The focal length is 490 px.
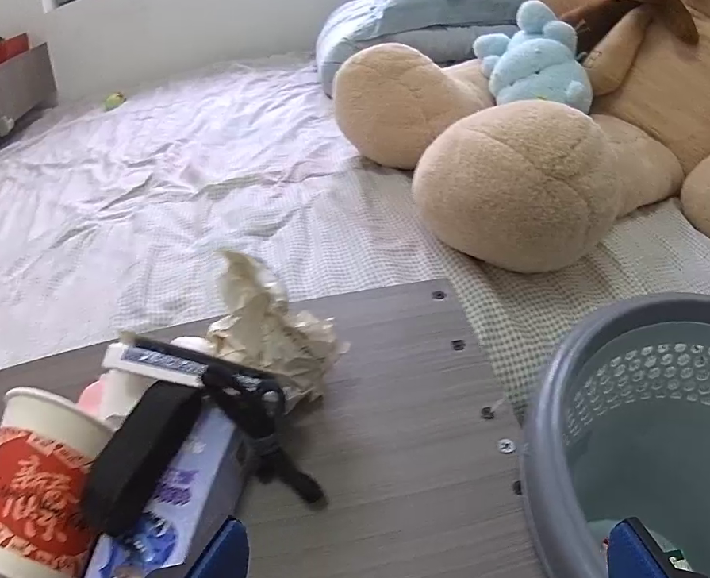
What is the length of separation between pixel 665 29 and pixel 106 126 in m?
1.221

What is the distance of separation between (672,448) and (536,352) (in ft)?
0.506

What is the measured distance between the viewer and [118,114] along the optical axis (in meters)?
1.171

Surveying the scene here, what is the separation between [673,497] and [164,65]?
180.2 centimetres

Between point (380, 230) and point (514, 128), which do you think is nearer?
point (514, 128)

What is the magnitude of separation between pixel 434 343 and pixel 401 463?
8.4 centimetres

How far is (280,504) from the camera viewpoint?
20.9 cm

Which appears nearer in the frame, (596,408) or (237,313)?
(237,313)

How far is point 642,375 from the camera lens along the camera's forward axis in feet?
0.969

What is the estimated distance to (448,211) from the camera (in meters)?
0.451

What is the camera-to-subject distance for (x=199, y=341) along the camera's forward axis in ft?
0.820

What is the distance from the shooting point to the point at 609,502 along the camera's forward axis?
0.368 m

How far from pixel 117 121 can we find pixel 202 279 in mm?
876

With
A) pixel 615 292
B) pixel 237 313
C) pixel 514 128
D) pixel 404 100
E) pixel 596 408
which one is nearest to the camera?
pixel 237 313

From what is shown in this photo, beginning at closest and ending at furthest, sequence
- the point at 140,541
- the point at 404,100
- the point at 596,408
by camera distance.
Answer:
the point at 140,541 < the point at 596,408 < the point at 404,100

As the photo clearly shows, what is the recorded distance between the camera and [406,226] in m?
0.588

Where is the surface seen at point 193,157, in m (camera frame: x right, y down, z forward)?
(-0.291, -0.242, 0.820)

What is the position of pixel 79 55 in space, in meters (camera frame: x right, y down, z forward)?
(-1.003, -0.884, 1.403)

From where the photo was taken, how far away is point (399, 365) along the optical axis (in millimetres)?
272

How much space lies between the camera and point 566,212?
0.382 meters

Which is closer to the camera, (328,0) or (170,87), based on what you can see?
(170,87)

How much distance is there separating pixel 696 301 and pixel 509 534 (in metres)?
0.206

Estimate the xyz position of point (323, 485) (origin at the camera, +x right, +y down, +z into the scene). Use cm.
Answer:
(-1.7, 9.1, 21.6)
